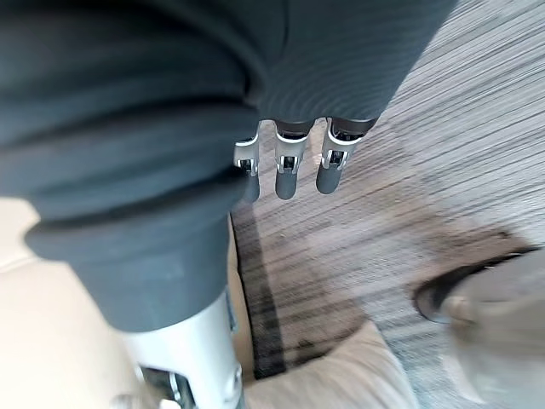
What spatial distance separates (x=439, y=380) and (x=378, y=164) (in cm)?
34.7

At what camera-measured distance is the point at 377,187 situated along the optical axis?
18.13 inches

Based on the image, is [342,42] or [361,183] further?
[361,183]

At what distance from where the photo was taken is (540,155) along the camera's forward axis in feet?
1.193

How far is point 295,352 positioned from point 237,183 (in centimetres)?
49.2

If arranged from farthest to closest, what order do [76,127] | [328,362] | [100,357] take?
[328,362] → [100,357] → [76,127]

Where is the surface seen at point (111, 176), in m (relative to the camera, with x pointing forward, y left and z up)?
(0.046, 0.028, 0.007)

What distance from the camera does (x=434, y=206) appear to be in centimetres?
41.6

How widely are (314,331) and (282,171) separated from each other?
39.0cm

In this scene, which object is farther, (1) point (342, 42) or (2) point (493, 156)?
(2) point (493, 156)

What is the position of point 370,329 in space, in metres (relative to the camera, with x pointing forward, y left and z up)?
(0.423, -0.171, -0.188)

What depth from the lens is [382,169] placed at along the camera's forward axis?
1.515 ft

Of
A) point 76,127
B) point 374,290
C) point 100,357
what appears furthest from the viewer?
point 374,290

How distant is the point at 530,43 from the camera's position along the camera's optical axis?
0.391 m

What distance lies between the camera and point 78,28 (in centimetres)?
3.4

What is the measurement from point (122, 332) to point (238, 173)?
5.0 cm

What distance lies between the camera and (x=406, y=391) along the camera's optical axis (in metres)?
0.359

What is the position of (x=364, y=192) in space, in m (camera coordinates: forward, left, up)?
(0.470, -0.179, 0.040)

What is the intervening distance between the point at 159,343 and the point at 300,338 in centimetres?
46.7

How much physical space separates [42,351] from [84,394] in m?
0.061

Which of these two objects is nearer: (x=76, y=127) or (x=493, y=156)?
(x=76, y=127)

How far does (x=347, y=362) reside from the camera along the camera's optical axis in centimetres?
35.2

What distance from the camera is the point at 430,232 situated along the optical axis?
0.413 meters
